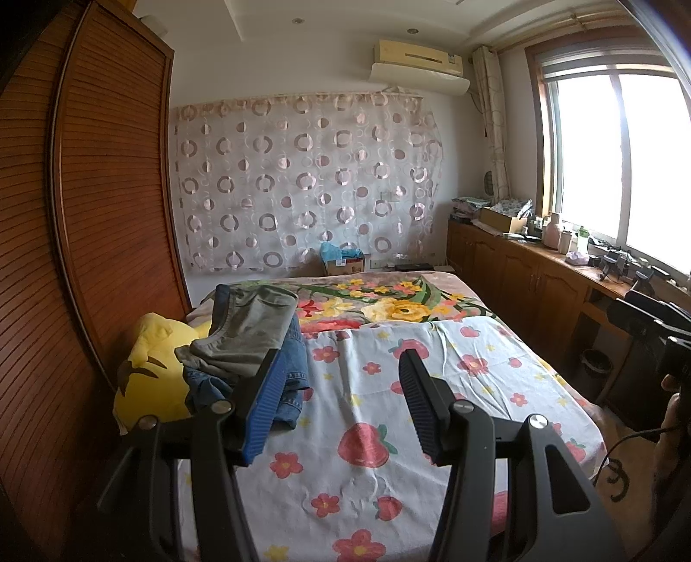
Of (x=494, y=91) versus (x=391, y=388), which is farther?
(x=494, y=91)

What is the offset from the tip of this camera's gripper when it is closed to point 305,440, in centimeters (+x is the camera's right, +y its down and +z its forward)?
(-5.3, 18.1, 19.6)

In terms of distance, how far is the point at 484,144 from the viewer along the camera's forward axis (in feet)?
6.348

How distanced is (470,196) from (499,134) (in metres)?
0.682

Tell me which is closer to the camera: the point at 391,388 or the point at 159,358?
the point at 391,388

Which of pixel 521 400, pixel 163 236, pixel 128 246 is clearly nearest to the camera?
pixel 521 400

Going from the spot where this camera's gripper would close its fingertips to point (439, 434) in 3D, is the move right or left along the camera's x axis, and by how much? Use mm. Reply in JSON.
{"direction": "right", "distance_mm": 30}

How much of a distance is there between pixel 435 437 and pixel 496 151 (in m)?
2.358

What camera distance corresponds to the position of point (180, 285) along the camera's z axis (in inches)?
45.95

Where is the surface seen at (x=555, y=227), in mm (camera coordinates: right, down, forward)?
(1385, -388, 1294)

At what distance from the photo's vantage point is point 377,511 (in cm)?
22.3

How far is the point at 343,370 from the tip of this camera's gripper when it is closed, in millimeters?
356

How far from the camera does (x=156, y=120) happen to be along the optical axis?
0.785 m

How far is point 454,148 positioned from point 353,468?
8.073 feet

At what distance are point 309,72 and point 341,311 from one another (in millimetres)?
1884

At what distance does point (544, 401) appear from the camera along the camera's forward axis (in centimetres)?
33.8

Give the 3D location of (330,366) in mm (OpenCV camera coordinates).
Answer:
(-25, 148, 478)

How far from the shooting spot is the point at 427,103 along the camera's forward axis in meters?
1.802

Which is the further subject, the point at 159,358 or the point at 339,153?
the point at 339,153

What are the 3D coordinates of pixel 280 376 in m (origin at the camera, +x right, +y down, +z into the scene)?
(-0.027, 0.039, 0.108)

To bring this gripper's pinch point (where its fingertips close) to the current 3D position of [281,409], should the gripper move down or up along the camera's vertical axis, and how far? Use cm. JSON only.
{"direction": "down", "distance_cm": 13.6}

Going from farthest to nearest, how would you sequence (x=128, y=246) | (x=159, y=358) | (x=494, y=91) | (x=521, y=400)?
(x=494, y=91)
(x=128, y=246)
(x=159, y=358)
(x=521, y=400)

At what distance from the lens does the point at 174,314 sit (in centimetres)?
107.9

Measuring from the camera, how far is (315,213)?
207.6 centimetres

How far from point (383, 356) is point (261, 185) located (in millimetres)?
1825

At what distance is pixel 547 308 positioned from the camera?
1220mm

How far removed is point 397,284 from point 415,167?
3.730ft
